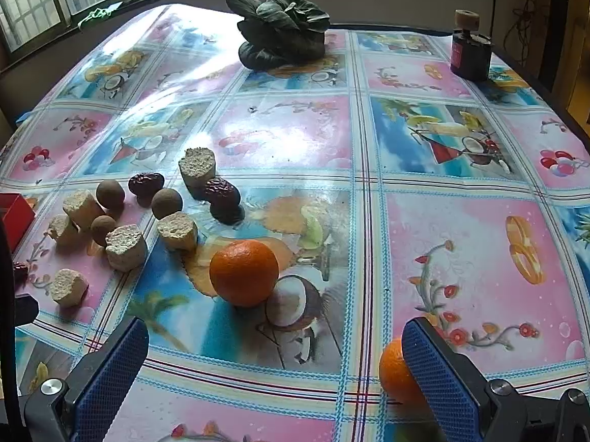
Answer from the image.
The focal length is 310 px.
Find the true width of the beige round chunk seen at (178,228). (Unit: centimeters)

2.3 cm

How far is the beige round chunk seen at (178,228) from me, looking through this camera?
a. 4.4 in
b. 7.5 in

b. 7.5 in

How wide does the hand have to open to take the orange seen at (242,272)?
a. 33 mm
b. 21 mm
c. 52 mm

a. 33 mm

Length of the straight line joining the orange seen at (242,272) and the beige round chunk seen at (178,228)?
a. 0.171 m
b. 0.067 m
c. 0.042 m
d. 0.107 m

b. 0.067 m

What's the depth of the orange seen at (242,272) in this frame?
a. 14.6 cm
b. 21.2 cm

a. 14.6 cm

